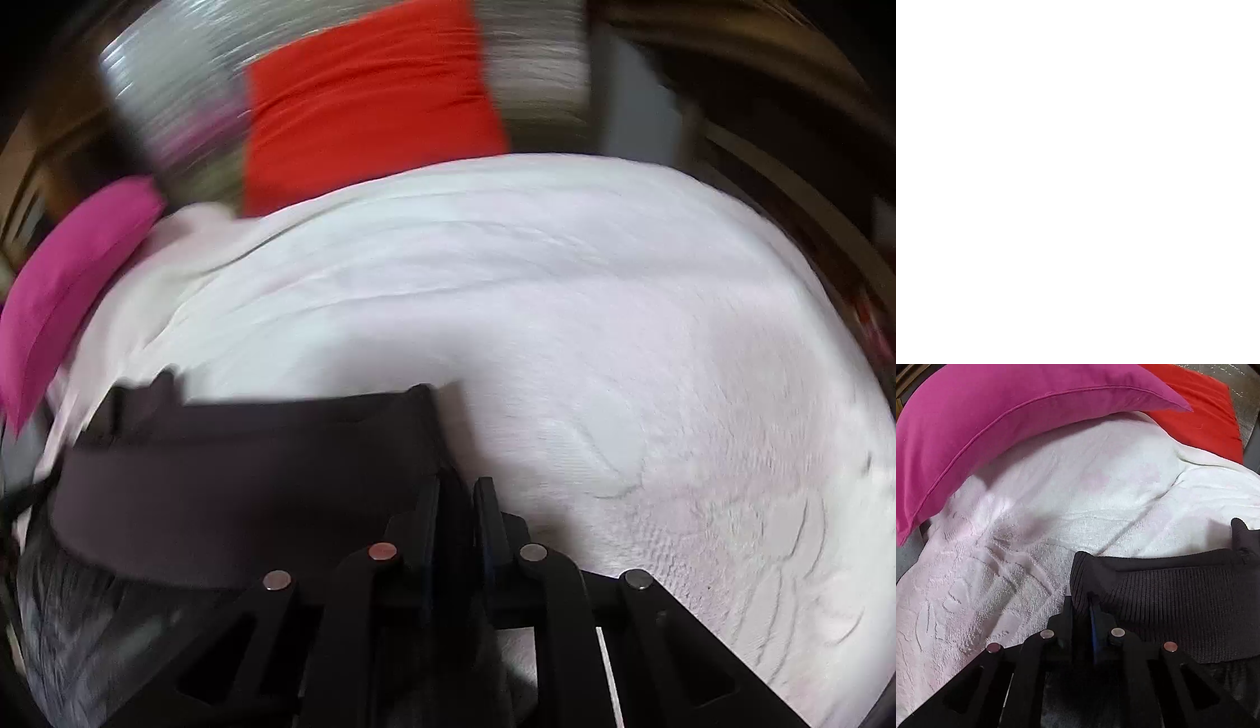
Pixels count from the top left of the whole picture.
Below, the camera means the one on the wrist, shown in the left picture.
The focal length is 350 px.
[request] How far apart are point (262, 478) and point (194, 552) in real space, point to point?
[reply] 54mm
[request] Need the farther of point (250, 284) and point (494, 547) from the camera.
[reply] point (250, 284)
[request] Could you estimate how far point (194, 552) is from the camera?
[reply] 115mm
[request] State how much farther from the camera point (624, 199) is than point (262, 478).
[reply] 101mm
[request] What's the camera's distance to point (654, 380)?
[reply] 142mm
[request] Between point (624, 199) and point (250, 284), how far is it?
[reply] 336mm
